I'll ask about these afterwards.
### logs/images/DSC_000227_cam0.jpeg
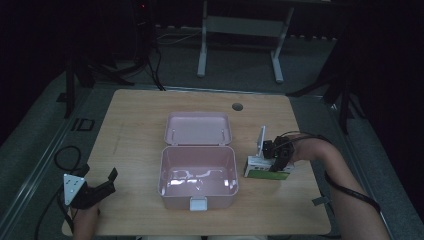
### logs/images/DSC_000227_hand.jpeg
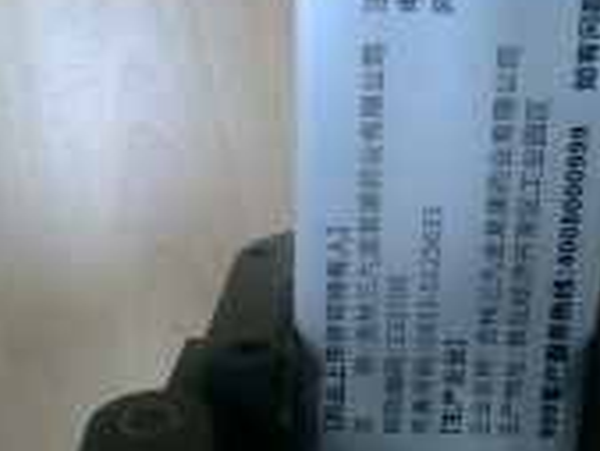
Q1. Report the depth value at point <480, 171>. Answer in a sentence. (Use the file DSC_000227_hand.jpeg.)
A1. The z-distance from the camera to point <480, 171> is 7.3 centimeters.

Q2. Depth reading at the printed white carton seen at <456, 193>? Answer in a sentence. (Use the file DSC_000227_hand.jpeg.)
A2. Measured from the camera, the printed white carton seen at <456, 193> is 7.4 centimeters away.

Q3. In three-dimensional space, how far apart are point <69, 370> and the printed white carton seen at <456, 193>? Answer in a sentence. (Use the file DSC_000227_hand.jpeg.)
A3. The distance from point <69, 370> to the printed white carton seen at <456, 193> is 15.8 centimeters.

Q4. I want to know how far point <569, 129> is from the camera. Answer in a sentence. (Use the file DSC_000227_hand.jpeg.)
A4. Measured from the camera, point <569, 129> is 7.2 centimeters away.

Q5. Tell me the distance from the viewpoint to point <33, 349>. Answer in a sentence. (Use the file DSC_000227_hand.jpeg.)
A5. From the lens, point <33, 349> is about 20.5 centimeters away.

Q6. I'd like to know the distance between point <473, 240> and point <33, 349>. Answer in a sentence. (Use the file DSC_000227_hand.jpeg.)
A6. Going straight from point <473, 240> to point <33, 349> covers 15.9 centimeters.

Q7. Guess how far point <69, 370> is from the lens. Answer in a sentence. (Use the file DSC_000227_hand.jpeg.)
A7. The range from the camera to point <69, 370> is 20.6 centimeters.

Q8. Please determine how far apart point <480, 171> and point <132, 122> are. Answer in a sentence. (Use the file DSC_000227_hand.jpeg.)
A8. The 3D distance between point <480, 171> and point <132, 122> comes to 12.7 centimeters.

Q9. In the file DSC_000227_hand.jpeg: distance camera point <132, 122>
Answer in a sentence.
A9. The depth of point <132, 122> is 18.6 centimeters.

